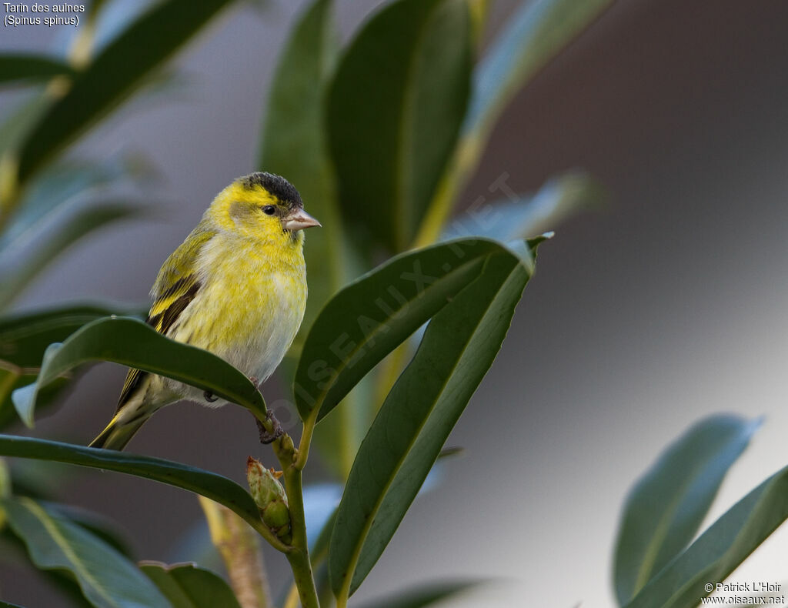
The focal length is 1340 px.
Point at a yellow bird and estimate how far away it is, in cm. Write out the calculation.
Position in the image: (225, 295)
Opposite edges: (121, 447), (294, 189)
Size in the image = √((294 - 121)² + (447 - 189)²) = 311 px
Physical size ≈ 10.5 cm
Distance = focal length · physical size / size in the image = 1340 · 10.5 / 311 = 45.2 cm
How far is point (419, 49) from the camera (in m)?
0.517
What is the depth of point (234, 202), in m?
0.498
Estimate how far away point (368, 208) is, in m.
0.538
